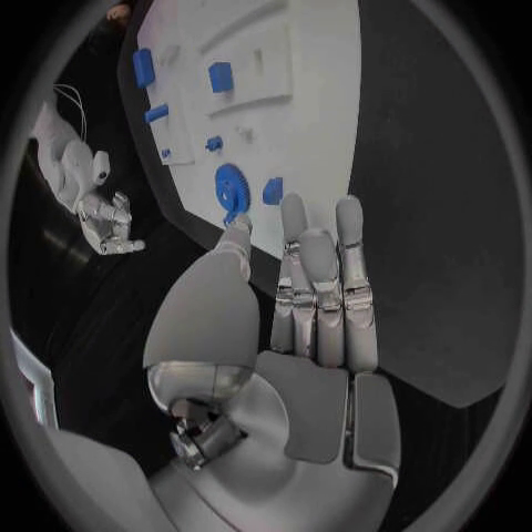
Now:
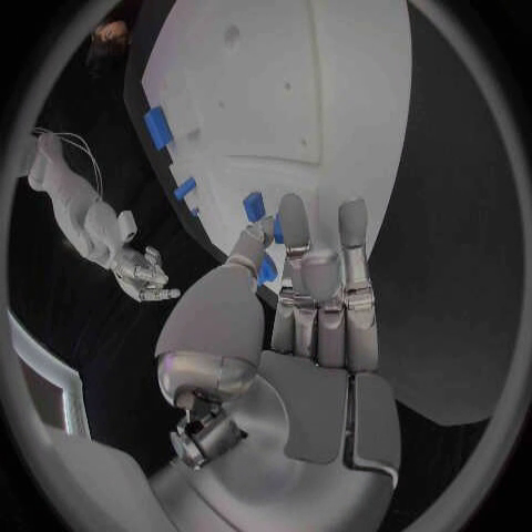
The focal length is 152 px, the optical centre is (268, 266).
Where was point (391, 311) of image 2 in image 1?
[402, 205]
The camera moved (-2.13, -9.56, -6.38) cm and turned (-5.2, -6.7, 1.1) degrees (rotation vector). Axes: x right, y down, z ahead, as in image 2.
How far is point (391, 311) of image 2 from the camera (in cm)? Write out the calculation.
In image 1: (402, 205)
Lens distortion: too large to triangulate
Depth by eye ≈ 14.2 cm
